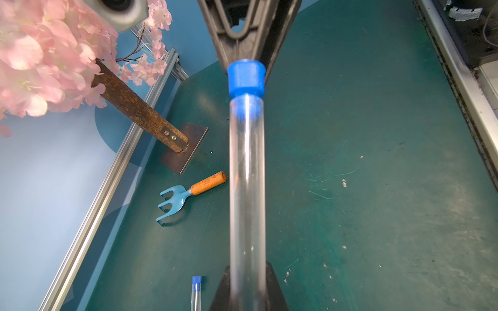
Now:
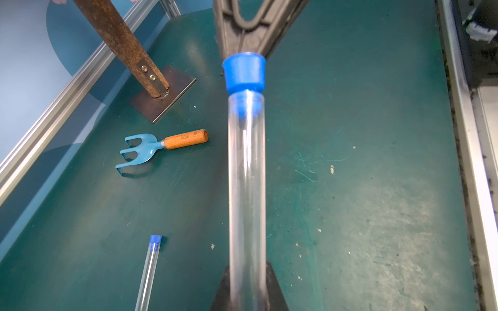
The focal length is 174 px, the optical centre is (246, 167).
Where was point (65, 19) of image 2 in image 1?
[108, 112]
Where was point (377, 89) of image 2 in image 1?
[372, 94]
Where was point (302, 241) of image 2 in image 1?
[330, 261]
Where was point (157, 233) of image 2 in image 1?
[197, 273]
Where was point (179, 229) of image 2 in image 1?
[215, 267]
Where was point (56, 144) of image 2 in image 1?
[111, 209]
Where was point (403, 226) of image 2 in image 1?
[432, 228]
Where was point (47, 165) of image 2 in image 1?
[106, 228]
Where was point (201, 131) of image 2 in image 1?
[219, 173]
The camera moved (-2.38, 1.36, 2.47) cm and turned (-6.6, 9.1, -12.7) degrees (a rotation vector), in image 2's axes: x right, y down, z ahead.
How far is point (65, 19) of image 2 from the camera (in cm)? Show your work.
In image 1: (108, 112)
Lens distortion: small, but non-square pixels can throw off triangulation
Depth by eye ≈ 37.7 cm
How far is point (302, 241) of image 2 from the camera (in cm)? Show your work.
In image 1: (330, 261)
Lens distortion: small, but non-square pixels can throw off triangulation
Depth by eye ≈ 20.3 cm
